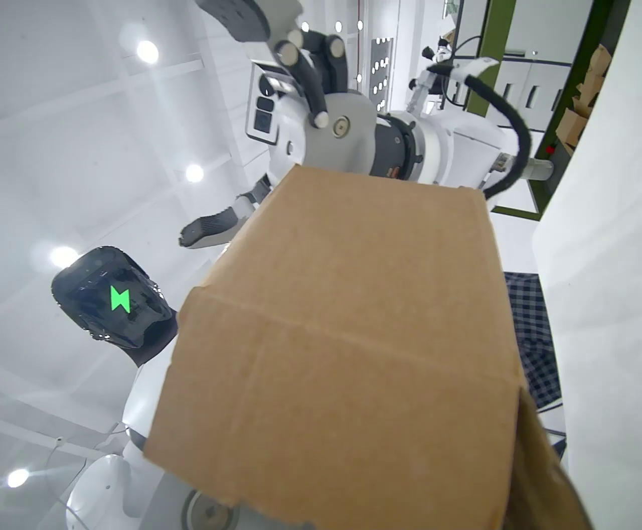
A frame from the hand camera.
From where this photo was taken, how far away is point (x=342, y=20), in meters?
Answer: 4.903 m.
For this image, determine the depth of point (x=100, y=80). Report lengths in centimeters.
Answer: 273.9 cm.
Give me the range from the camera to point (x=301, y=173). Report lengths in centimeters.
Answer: 8.6 cm.
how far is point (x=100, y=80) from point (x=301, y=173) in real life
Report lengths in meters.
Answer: 4.318 m.
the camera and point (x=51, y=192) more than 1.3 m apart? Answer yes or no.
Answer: Yes.
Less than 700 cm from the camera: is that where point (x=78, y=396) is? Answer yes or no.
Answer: Yes.
